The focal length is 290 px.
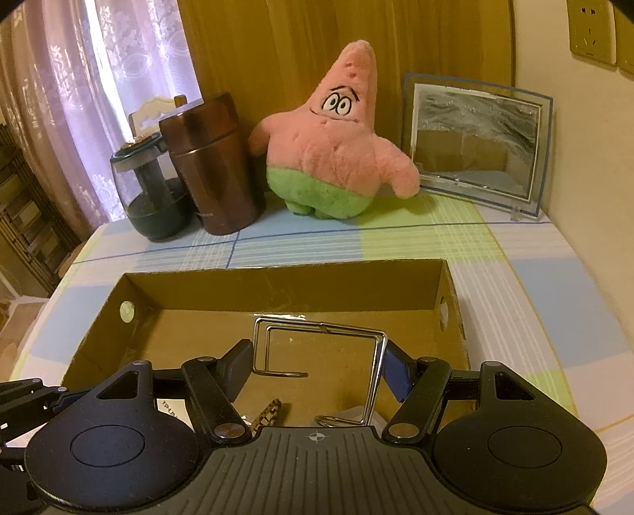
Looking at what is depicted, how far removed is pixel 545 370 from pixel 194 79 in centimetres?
144.2

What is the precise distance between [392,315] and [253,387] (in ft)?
0.46

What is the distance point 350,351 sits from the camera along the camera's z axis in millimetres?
250

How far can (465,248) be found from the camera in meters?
0.32

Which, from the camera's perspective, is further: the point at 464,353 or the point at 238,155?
the point at 238,155

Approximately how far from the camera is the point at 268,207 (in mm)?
447

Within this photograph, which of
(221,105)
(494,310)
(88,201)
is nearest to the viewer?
(494,310)

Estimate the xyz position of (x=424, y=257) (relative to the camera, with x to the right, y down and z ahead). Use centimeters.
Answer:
(12.1, -1.9, 31.8)

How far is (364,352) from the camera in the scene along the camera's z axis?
0.25 metres

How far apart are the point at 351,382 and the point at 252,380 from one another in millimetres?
86

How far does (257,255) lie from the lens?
371mm

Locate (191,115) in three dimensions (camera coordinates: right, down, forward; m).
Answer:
(-0.157, -0.199, 0.310)

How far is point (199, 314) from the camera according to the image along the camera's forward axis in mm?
307

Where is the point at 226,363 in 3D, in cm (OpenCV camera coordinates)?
(-3.3, 3.3, 10.3)

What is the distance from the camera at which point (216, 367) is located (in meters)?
0.10

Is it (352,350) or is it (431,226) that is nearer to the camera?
(352,350)

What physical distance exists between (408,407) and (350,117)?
338 millimetres

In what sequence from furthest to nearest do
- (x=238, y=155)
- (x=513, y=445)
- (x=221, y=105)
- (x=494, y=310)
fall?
(x=238, y=155) → (x=221, y=105) → (x=494, y=310) → (x=513, y=445)

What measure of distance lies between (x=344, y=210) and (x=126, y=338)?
30.2 centimetres

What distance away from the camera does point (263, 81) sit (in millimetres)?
360

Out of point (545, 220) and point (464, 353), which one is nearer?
point (464, 353)

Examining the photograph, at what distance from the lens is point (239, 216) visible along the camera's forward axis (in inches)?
16.04

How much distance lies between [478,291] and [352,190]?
0.18 metres
